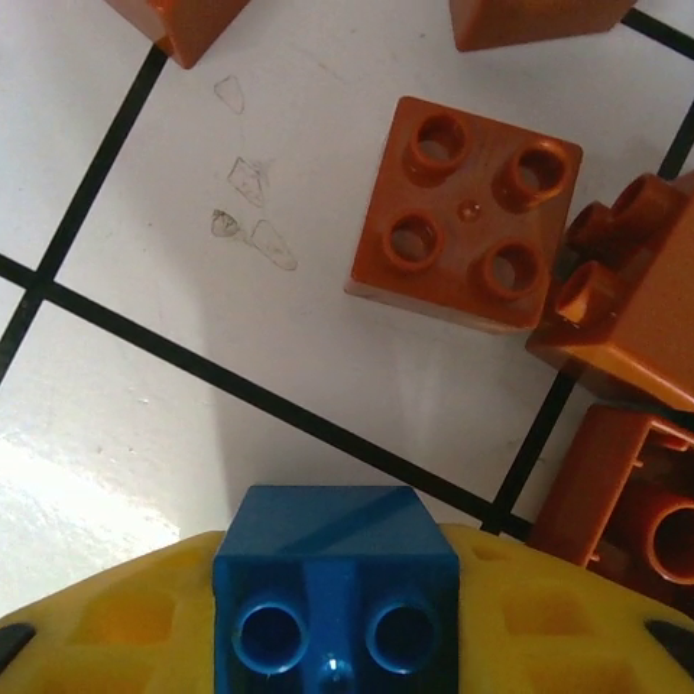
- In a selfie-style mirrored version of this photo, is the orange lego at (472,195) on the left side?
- Yes
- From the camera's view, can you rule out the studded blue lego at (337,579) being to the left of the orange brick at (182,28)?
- Yes
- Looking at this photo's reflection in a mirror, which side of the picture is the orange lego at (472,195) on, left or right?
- Left
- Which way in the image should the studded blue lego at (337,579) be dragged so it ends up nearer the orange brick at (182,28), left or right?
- Left
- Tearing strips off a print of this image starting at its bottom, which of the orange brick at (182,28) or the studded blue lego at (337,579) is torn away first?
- The studded blue lego
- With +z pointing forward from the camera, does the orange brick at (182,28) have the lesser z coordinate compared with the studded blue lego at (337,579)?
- No
